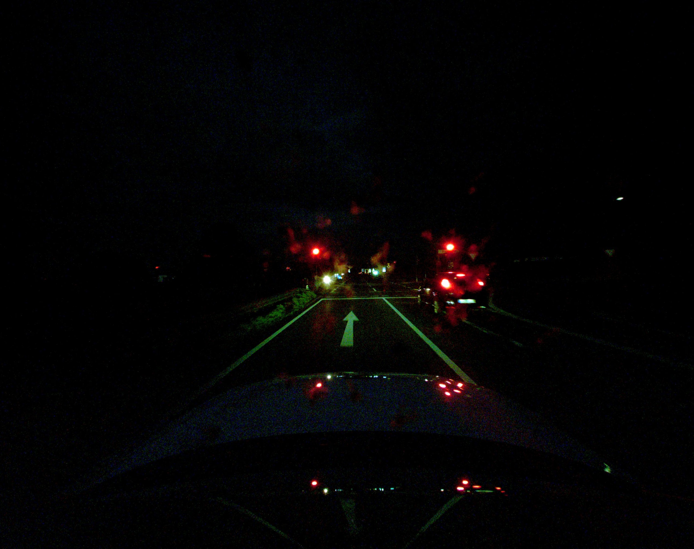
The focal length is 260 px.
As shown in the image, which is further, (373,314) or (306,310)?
(306,310)

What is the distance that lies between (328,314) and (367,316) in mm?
1554

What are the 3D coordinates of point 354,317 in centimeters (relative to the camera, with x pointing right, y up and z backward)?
(10, -146, -865)

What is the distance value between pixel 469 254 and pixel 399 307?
506 inches

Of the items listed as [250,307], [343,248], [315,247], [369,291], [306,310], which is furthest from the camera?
[343,248]

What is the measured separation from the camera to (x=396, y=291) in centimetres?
1996

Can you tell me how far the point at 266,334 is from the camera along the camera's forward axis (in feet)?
20.9

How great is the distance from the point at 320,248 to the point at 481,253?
12.9 m

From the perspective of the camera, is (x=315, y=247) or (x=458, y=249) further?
(x=458, y=249)

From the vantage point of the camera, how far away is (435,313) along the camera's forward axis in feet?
29.5

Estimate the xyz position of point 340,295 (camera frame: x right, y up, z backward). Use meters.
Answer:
(-0.72, -1.47, -17.01)

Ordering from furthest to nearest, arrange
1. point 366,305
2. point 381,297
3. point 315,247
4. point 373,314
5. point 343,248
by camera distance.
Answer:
point 343,248
point 315,247
point 381,297
point 366,305
point 373,314

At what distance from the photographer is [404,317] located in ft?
27.7

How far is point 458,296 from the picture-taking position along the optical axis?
8.16m

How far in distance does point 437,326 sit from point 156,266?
79.0ft

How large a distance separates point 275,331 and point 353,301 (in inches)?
271

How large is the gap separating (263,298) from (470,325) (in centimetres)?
629

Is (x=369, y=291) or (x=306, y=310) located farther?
(x=369, y=291)

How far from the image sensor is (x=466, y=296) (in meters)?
8.35

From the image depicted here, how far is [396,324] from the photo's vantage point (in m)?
7.35

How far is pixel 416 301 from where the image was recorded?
13138 mm

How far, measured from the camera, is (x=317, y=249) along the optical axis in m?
21.0

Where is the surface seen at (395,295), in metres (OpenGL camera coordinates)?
(2.79, -1.41, -16.46)
